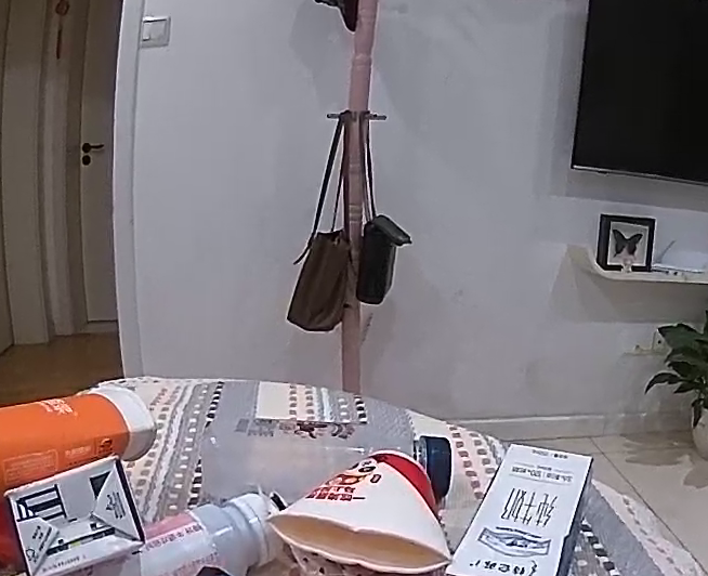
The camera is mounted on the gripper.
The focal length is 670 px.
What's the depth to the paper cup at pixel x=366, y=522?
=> 31 cm
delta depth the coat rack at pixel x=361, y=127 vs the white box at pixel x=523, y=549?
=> 132 cm
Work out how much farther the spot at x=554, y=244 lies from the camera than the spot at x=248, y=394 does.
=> 140 cm
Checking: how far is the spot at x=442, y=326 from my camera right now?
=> 201 cm
